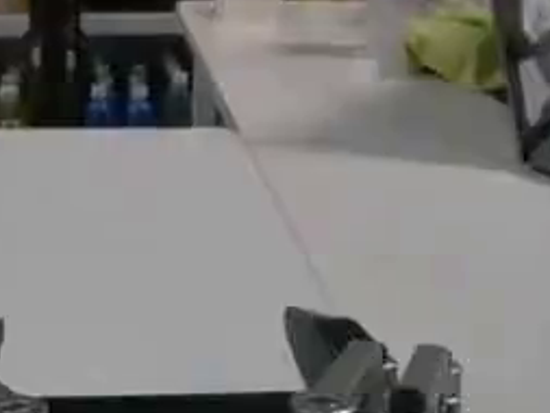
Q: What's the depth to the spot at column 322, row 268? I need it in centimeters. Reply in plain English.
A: Along the camera's viewing axis, the spot at column 322, row 268 is 48.8 cm out.
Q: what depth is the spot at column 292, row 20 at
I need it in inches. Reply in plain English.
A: The spot at column 292, row 20 sits 45.0 in from the camera.
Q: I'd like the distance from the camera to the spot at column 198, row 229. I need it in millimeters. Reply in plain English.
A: From the lens, the spot at column 198, row 229 is about 517 mm away.
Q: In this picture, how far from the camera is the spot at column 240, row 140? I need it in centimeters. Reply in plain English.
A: The range from the camera to the spot at column 240, row 140 is 67.9 cm.
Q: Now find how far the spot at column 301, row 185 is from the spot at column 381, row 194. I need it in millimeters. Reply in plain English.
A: The distance from the spot at column 381, row 194 to the spot at column 301, row 185 is 63 mm.
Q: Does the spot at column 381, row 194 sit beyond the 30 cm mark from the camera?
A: yep
